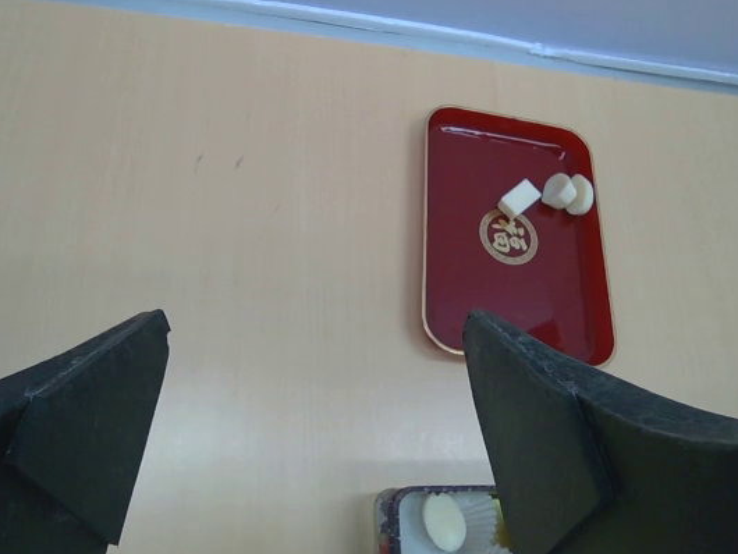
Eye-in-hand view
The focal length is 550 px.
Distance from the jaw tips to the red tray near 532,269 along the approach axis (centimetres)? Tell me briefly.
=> 21.5 centimetres along the approach axis.
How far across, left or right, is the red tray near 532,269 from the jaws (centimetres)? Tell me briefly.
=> Something like 17.9 centimetres to the right.
